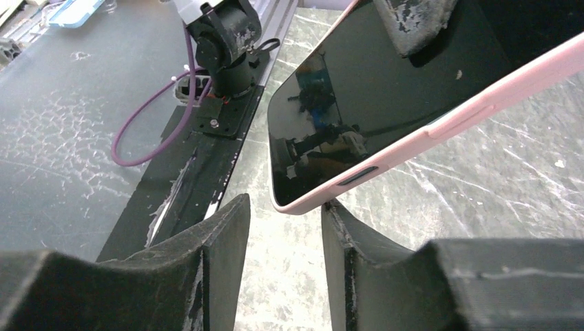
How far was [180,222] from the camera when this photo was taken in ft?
1.225

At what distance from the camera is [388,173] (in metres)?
0.401

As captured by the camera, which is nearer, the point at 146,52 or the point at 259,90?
the point at 259,90

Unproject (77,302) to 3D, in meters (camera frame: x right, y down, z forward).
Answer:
(-0.028, 0.018, 0.038)

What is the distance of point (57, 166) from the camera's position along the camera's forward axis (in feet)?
1.404

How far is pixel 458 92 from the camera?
0.081 metres

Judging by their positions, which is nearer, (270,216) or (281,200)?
(281,200)

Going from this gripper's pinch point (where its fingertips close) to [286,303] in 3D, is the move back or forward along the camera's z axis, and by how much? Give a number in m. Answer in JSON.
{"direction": "forward", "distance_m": 0.170}

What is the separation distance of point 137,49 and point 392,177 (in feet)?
1.723

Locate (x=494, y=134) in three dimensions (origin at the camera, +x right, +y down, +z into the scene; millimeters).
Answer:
(285, -43, 428)

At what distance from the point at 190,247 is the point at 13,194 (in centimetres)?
48.5

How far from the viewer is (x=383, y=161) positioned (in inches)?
3.99

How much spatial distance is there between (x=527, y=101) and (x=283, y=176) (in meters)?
0.493

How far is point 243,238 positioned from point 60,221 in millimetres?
375

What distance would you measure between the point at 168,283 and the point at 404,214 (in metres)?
0.351

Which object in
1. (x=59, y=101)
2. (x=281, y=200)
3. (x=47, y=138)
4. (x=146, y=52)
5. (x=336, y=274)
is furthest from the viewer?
(x=146, y=52)

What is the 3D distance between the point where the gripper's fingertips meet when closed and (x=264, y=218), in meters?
0.232

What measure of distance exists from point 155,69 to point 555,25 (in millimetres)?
580

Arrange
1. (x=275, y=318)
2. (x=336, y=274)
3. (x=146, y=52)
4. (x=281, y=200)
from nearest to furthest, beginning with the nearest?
(x=336, y=274), (x=281, y=200), (x=275, y=318), (x=146, y=52)

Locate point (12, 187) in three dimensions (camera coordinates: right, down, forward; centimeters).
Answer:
(-39.7, 3.2, 41.2)

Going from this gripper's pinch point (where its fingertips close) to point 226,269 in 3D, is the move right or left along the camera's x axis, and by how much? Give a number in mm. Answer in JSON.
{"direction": "left", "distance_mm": 19}

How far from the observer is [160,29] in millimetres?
604

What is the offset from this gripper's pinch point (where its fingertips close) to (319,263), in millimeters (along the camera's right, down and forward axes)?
(31, 95, 191)

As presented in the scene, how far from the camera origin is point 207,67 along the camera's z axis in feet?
1.351

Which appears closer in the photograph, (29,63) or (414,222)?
(414,222)

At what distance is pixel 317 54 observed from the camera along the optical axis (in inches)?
5.66

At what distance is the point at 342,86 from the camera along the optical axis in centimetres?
12.3
